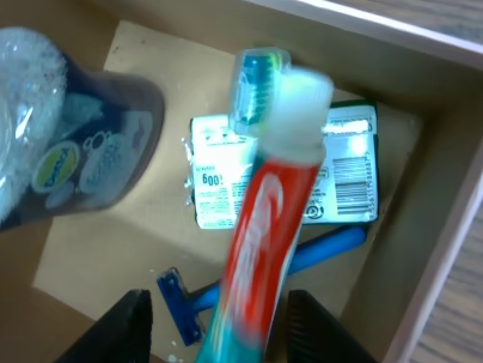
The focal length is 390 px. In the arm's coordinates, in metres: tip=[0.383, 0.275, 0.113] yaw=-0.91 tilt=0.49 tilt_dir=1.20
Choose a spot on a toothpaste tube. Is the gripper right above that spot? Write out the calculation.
Toothpaste tube: at (295, 102)
Spot straight below the gripper: (270, 232)
Error right in the picture ≈ 0.017 m
Error up in the picture ≈ 0.059 m
Picture right, in the arm's axes = (cos(yaw), sin(yaw)) = (cos(-0.91), sin(-0.91)) = (0.614, -0.790)
Picture up, in the arm's axes = (-sin(yaw), cos(yaw)) = (0.790, 0.614)
Move = error right * picture right + error up * picture up = 0.017 * (0.614, -0.790) + 0.059 * (0.790, 0.614) = (0.057, 0.023) m
Target = tip + move = (0.383, 0.275) + (0.057, 0.023) = (0.440, 0.298) m
Distance to move = sqrt(0.057^2 + 0.023^2) = 0.061 m
Lined up (within 0.02 m)? 0.061 >= 0.02, so no
